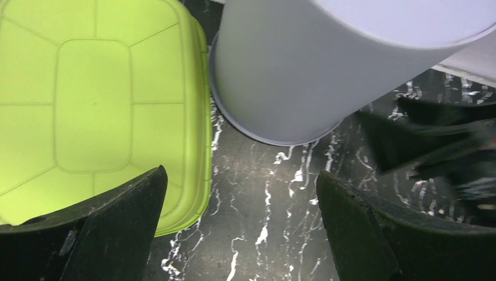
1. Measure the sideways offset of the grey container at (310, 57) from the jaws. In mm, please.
49 millimetres right
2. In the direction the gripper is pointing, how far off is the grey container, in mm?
80 millimetres
